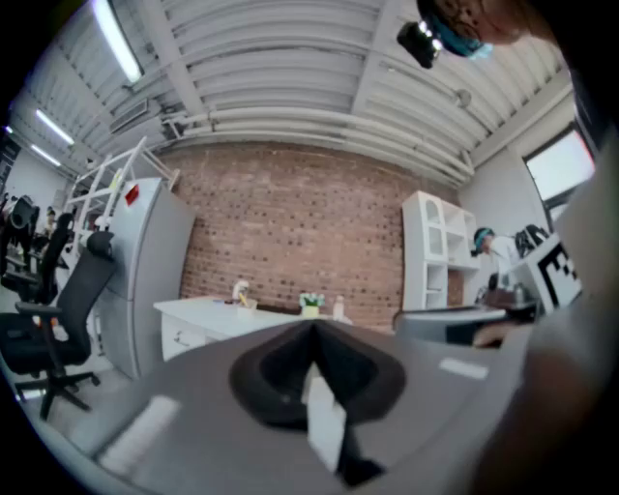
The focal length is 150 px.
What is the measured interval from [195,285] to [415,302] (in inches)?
75.84

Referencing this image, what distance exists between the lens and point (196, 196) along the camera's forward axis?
4.131 ft

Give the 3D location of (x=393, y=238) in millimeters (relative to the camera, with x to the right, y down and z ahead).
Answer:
(829, -99, 1347)

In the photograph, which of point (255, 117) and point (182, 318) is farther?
point (255, 117)

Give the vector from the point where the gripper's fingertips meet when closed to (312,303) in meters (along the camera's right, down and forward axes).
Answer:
(0.009, 0.347, 0.910)

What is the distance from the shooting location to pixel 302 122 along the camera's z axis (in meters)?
1.22

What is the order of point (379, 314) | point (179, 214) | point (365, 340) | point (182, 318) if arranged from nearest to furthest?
1. point (365, 340)
2. point (182, 318)
3. point (179, 214)
4. point (379, 314)

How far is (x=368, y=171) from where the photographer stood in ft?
4.87

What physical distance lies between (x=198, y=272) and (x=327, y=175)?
1.57 meters

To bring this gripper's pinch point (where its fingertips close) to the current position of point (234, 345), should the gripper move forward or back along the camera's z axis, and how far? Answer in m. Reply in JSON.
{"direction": "back", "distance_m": 0.052}

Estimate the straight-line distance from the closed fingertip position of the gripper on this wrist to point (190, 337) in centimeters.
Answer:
83.7

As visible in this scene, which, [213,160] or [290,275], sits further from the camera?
[213,160]

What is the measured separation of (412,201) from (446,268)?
700mm

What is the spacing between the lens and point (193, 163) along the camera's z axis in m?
1.33

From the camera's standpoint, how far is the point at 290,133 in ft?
4.29

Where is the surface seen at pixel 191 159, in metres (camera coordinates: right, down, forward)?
(-1.494, -1.118, 1.347)

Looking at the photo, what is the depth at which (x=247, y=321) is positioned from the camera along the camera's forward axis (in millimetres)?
713

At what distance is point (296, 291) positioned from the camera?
46.21 inches

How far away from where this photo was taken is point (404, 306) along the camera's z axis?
114.6 centimetres

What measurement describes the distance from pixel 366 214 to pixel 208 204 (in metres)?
1.58

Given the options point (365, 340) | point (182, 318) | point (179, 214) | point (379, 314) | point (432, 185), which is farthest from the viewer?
point (432, 185)

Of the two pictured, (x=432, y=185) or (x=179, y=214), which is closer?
(x=179, y=214)

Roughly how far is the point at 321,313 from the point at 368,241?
78.3 cm

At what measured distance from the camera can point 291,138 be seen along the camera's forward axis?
1450 millimetres

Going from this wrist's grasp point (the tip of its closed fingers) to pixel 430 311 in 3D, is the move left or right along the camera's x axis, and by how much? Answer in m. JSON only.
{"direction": "right", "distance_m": 0.100}

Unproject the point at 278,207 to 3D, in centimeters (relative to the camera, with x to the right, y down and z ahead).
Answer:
(-30.0, -37.8, 130.3)

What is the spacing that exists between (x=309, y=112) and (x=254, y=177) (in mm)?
852
